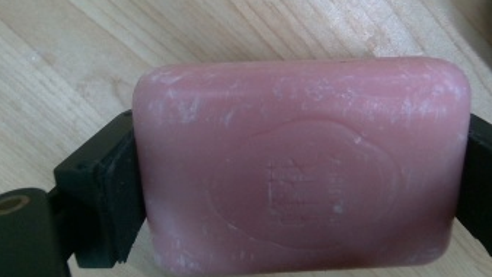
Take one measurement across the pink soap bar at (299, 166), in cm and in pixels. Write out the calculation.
Actual span ≈ 7.3 cm
Edge pixels: (142, 171), (462, 161)
Span in pixels = sqrt((462 - 142)^2 + (171 - 161)^2) = 320 px
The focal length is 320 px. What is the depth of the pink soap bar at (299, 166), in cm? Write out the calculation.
Depth = focal length * actual span / span in pixels = 320 * 7.3 / 320 = 7.3 cm
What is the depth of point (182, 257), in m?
0.08
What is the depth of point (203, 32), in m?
0.10
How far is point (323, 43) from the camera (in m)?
0.10
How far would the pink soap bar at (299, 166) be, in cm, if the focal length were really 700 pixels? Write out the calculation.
Depth = focal length * actual span / span in pixels = 700 * 7.3 / 320 = 16.0 cm
